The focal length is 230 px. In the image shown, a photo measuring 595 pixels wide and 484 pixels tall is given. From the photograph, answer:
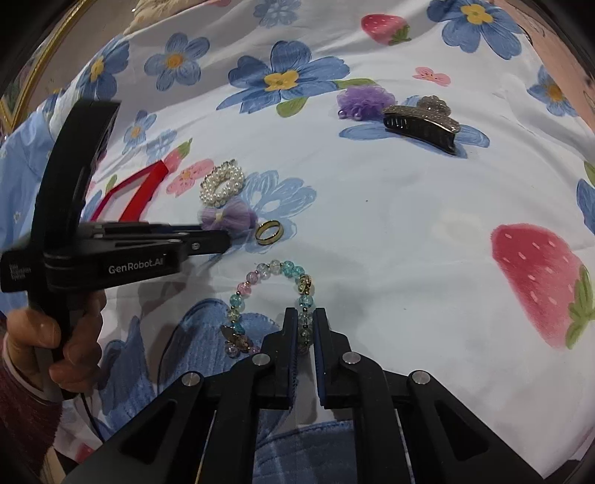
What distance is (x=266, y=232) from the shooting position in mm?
177

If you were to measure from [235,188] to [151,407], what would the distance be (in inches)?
8.21

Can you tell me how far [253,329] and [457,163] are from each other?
8.50 inches

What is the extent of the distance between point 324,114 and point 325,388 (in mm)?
320

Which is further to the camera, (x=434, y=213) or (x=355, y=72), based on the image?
(x=355, y=72)

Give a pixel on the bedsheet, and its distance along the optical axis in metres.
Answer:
(391, 231), 0.147 metres

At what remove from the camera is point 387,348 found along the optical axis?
0.339 feet

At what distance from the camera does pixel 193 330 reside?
13.5cm

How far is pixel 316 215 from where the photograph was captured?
0.571 feet

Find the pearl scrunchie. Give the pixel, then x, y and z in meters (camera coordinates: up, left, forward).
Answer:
(221, 182), at (0.082, 0.092, 0.241)

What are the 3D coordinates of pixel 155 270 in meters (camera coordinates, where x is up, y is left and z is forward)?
(-0.008, 0.075, 0.099)

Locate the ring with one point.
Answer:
(269, 232)

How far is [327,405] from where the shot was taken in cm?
6.4

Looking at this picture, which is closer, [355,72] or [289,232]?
[289,232]

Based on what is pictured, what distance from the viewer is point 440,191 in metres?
0.154

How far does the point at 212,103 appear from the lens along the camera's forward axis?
410 mm

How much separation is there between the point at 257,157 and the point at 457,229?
220 mm

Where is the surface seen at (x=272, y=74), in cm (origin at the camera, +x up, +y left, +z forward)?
(40.0, 6.7, 38.7)

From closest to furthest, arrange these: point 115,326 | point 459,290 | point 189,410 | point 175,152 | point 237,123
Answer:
point 189,410 < point 459,290 < point 115,326 < point 237,123 < point 175,152

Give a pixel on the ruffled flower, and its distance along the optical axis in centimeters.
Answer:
(366, 101), 23.0 centimeters

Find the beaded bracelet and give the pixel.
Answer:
(275, 298)

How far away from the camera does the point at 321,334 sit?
95mm

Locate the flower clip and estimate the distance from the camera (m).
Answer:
[227,218], 0.178 m
